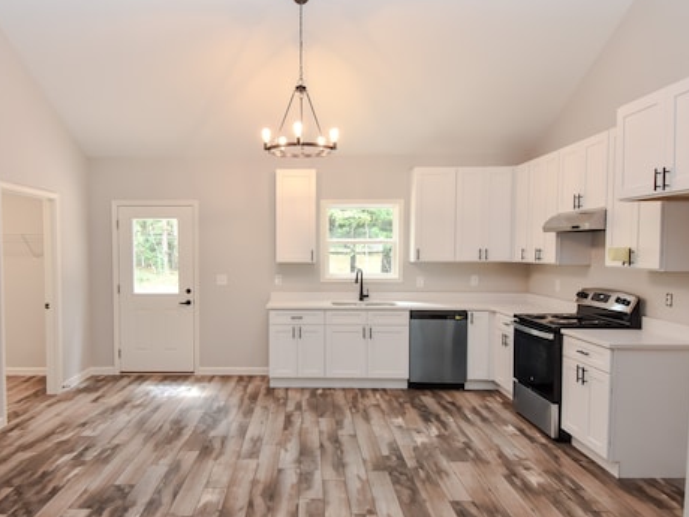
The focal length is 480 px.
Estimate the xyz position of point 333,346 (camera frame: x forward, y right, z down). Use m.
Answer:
(5.32, -0.14, 0.98)

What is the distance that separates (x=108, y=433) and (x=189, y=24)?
11.6 ft

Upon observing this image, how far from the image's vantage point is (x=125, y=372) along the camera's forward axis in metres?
5.69

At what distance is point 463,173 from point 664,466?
3.35 m

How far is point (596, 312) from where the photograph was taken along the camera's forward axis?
4.49 meters

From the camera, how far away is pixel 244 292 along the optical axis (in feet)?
19.1

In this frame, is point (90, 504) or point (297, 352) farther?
point (297, 352)

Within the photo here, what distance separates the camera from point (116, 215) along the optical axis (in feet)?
18.6

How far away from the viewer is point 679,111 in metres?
3.20

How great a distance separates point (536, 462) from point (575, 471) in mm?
244

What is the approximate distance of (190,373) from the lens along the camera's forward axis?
18.8 feet

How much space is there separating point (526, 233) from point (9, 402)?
221 inches

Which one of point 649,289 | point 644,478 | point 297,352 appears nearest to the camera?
point 644,478

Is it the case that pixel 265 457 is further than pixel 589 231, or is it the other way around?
pixel 589 231

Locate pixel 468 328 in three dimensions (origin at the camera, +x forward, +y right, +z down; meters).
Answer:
(5.39, 1.32, 0.77)

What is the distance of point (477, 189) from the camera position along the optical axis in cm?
567

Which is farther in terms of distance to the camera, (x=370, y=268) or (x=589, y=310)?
(x=370, y=268)

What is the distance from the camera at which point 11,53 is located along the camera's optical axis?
4.10 metres

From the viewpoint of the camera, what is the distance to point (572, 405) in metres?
3.84

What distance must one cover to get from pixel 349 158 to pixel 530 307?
8.81 feet

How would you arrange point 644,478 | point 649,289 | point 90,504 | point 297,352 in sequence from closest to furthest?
point 90,504 → point 644,478 → point 649,289 → point 297,352

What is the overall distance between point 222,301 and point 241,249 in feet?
2.25

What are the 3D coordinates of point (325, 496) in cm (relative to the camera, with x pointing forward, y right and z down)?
(293, -12, 146)
